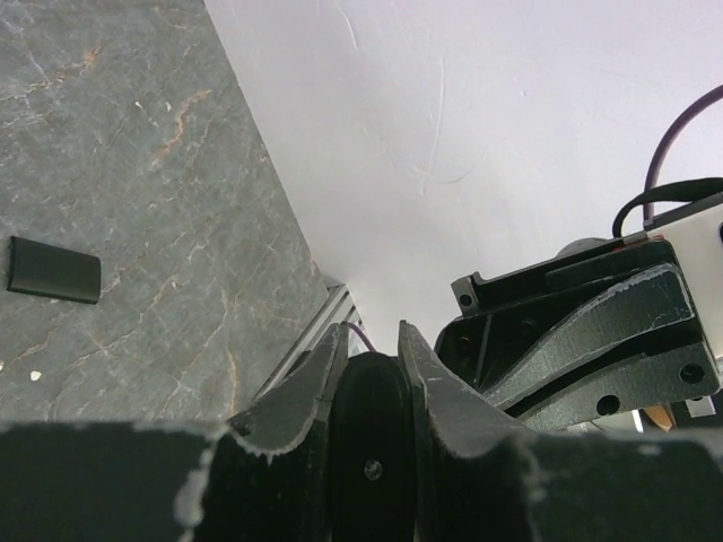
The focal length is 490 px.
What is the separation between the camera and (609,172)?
67.9cm

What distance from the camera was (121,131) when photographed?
465 millimetres

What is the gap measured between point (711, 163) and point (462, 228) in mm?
350

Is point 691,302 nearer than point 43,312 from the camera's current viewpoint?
Yes

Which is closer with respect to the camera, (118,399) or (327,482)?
(327,482)

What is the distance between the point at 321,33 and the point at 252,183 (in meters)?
0.245

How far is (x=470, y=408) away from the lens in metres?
0.084

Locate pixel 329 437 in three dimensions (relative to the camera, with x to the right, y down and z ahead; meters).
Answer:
(-0.006, 0.029, 0.085)

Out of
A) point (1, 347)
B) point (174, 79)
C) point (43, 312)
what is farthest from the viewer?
point (174, 79)

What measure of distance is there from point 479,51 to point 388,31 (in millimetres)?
131

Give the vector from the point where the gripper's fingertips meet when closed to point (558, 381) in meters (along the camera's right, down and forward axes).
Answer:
(0.071, 0.022, 0.031)

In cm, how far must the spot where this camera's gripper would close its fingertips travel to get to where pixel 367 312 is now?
71.3

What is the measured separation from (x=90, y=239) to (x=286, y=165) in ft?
1.380

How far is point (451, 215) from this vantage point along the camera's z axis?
758 millimetres

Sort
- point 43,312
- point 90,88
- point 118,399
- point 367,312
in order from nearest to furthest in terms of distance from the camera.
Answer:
1. point 43,312
2. point 118,399
3. point 90,88
4. point 367,312

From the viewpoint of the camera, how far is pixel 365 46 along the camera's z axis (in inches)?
27.30

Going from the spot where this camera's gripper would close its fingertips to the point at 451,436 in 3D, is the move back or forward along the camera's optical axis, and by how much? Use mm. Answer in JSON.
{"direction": "back", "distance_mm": 82}

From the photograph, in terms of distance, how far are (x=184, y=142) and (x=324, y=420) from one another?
20.89 inches

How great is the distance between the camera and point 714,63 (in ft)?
1.960

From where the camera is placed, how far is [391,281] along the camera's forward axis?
2.707 feet

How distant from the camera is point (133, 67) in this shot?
50.6 cm

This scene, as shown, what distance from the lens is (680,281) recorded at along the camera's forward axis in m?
0.174

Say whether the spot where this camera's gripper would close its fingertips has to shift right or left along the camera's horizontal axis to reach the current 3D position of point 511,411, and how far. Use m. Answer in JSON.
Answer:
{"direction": "right", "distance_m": 0.051}

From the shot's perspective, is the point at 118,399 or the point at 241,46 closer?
the point at 118,399

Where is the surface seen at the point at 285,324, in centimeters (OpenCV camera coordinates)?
(-9.9, 7.0, 64.0)

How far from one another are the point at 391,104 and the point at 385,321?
1.192ft

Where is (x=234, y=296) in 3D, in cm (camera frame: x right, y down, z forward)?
(-14.3, 2.9, 55.7)
